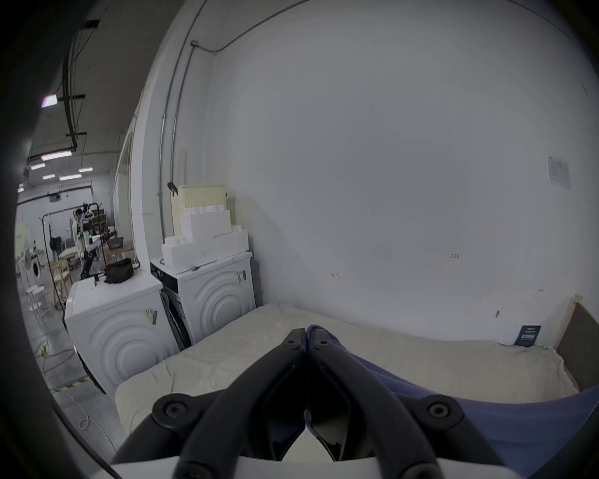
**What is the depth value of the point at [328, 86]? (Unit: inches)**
approximately 35.6in

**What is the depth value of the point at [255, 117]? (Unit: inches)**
approximately 49.3in

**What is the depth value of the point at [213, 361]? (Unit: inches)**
approximately 27.8in

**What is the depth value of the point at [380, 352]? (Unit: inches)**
approximately 29.4in

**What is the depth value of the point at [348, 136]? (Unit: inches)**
approximately 36.1in

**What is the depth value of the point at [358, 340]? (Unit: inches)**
approximately 33.9in

